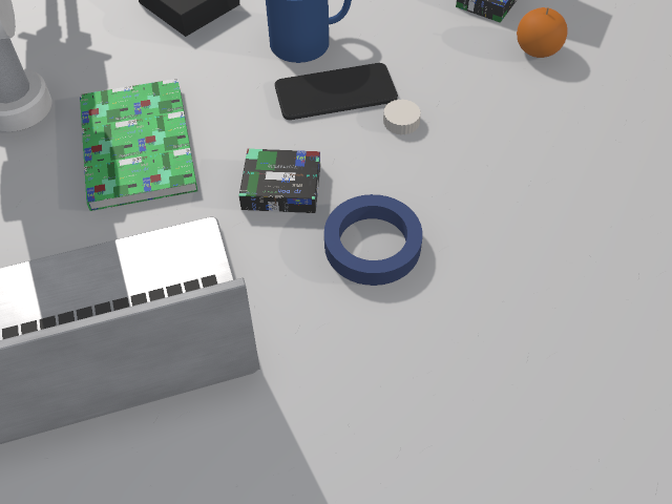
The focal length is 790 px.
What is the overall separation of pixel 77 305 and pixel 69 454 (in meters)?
0.16

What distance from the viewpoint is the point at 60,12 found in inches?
44.84

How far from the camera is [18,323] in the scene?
2.688ft

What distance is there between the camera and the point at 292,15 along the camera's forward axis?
1.01m

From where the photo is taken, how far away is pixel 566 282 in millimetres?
855

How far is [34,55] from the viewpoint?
1.08 metres

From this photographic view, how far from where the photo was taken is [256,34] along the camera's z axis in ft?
3.63

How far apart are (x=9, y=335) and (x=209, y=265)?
215 millimetres

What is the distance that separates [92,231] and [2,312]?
0.446 ft

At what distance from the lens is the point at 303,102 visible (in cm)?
101.3

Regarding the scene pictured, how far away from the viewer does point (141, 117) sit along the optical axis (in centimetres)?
98.9

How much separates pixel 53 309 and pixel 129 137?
25.0cm

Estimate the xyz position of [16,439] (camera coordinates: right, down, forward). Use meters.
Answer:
(-0.306, 0.180, 0.755)

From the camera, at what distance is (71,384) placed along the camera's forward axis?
68.7cm

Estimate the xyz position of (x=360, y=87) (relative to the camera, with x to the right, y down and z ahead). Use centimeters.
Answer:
(3.2, -21.5, 102.7)

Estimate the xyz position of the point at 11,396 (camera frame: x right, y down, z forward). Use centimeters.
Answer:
(-27.7, 12.3, 67.1)

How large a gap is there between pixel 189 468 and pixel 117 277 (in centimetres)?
23.2

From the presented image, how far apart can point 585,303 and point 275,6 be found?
0.53m
